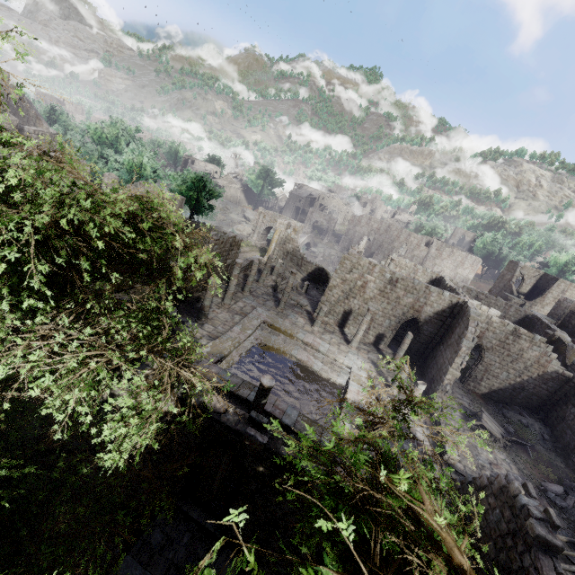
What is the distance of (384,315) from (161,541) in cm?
2148

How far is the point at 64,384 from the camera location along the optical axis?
4.36 metres

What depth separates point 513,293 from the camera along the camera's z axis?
3834 centimetres

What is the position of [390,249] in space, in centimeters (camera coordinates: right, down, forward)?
(2511, -932, 7019)

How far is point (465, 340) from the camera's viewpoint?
19.5 m

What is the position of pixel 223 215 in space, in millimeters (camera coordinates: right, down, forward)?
(-17247, -19417, 77188)

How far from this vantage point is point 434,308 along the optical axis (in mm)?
24031

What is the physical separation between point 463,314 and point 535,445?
10.1m

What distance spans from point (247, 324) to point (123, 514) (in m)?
15.7

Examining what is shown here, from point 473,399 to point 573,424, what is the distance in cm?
594

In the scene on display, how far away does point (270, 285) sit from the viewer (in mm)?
30562

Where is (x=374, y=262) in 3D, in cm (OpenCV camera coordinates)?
(743, -212, 2464)

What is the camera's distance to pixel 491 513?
431 inches

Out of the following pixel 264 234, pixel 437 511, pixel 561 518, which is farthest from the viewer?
pixel 264 234

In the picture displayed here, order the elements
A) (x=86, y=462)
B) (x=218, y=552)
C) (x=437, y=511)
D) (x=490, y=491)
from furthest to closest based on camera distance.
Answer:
(x=490, y=491) > (x=218, y=552) > (x=86, y=462) > (x=437, y=511)

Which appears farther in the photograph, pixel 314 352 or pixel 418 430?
pixel 314 352

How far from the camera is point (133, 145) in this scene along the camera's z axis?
39.9 meters

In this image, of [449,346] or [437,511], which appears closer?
[437,511]

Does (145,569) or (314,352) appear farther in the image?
(314,352)

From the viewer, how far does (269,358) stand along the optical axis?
762 inches

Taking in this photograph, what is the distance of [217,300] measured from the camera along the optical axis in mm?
23297

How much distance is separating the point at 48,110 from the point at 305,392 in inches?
2736

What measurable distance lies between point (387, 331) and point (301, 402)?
41.3 ft
